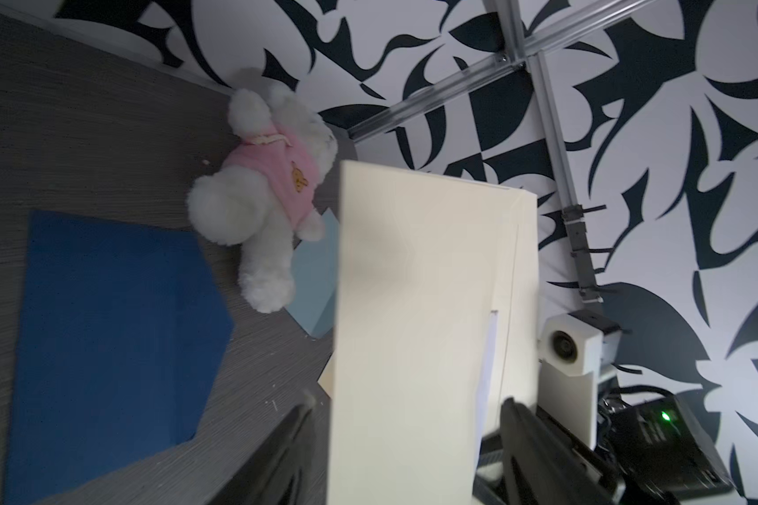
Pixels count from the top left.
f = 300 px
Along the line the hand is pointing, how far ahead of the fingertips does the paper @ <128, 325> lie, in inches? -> 6.8 inches
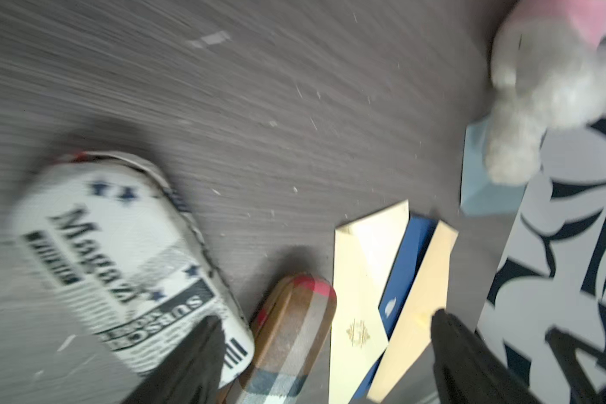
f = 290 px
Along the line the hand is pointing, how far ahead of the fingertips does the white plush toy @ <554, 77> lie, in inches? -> 7.5 inches
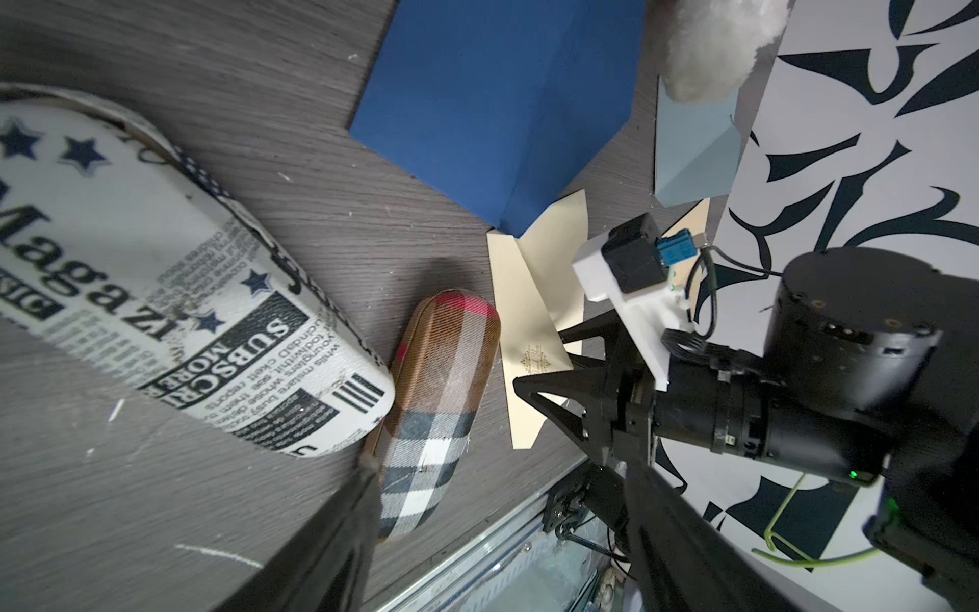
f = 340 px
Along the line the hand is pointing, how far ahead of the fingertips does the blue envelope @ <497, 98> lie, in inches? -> 6.5 inches
